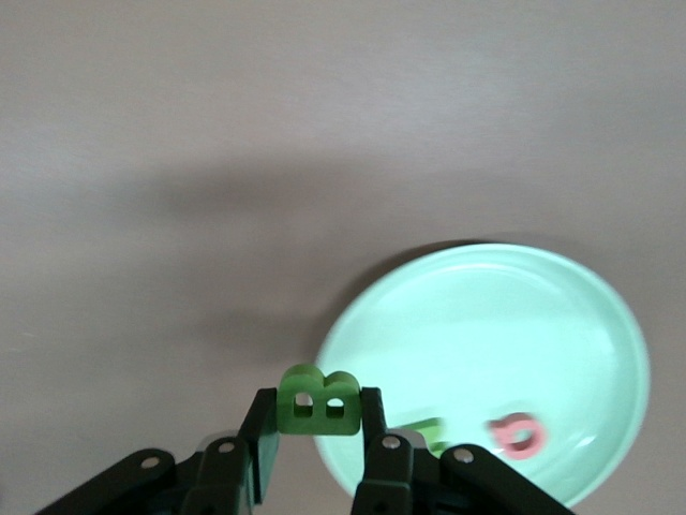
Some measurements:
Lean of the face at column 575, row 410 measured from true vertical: 74 degrees
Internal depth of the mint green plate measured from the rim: 2.4 cm
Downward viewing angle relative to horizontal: 76 degrees
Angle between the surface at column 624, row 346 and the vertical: 30 degrees
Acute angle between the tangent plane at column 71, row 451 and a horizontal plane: 0 degrees
